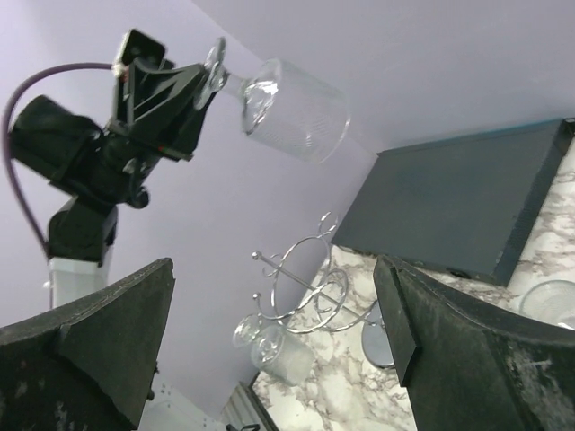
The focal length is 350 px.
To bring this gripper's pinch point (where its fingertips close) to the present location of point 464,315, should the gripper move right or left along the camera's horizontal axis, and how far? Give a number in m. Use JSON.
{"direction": "right", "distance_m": 0.046}

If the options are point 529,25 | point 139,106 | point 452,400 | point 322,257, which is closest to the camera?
point 452,400

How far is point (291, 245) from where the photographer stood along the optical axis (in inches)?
38.26

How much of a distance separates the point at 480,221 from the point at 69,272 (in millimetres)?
586

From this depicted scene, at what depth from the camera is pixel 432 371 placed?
0.304 ft

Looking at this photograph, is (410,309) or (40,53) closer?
(410,309)

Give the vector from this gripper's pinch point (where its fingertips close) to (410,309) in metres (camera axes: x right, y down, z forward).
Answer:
(0.043, 0.009, -0.041)

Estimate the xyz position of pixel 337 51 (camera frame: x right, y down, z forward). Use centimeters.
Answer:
(9.8, -34.7, 73.0)

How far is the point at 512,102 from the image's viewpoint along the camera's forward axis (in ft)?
1.957

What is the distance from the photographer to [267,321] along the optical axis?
0.515 m

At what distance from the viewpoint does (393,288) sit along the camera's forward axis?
0.125m

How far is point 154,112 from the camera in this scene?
0.294 metres

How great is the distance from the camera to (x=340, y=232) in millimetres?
888

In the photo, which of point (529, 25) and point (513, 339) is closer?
point (513, 339)

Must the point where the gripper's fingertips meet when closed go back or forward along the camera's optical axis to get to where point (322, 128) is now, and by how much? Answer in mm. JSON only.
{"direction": "forward", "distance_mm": 134}

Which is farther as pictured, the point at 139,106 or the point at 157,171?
the point at 157,171

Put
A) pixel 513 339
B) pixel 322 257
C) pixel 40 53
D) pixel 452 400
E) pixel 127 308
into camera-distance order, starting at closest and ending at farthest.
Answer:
pixel 513 339 → pixel 452 400 → pixel 127 308 → pixel 40 53 → pixel 322 257

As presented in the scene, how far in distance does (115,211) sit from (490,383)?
428 mm

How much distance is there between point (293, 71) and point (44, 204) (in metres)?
0.700

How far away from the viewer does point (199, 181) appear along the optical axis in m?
0.861

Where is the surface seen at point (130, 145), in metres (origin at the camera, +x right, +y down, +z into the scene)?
(-0.154, -0.070, 0.338)

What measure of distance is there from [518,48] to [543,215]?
0.250 metres

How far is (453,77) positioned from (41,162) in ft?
2.083

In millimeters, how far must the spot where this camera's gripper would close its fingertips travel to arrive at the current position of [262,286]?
816

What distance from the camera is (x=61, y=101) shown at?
73.4 cm

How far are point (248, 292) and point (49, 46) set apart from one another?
27.79 inches

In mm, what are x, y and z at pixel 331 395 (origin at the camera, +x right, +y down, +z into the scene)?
(78, 339, 668)
